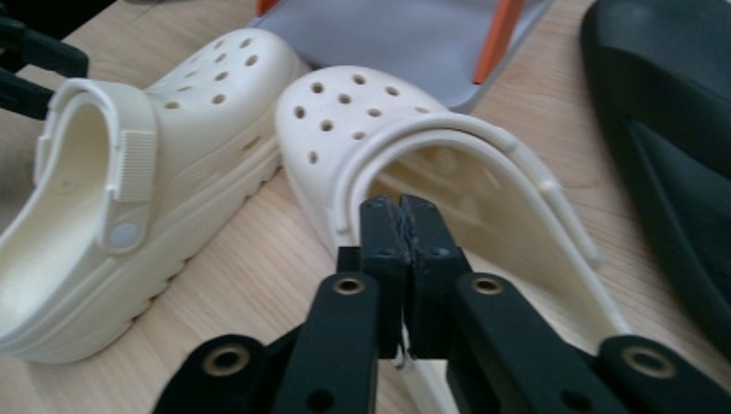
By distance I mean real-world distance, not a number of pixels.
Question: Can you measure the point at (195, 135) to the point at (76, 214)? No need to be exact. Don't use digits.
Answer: Ten centimetres.

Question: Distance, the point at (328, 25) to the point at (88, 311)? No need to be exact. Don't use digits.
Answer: Twenty-nine centimetres.

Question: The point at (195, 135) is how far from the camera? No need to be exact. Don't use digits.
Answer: Twenty-one centimetres.

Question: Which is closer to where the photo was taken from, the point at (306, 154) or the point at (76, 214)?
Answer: The point at (306, 154).

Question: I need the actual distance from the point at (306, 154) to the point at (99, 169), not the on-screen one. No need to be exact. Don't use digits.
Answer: Sixteen centimetres.

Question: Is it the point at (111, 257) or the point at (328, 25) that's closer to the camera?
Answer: The point at (111, 257).

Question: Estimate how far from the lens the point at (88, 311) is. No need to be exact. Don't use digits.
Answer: Twenty centimetres.

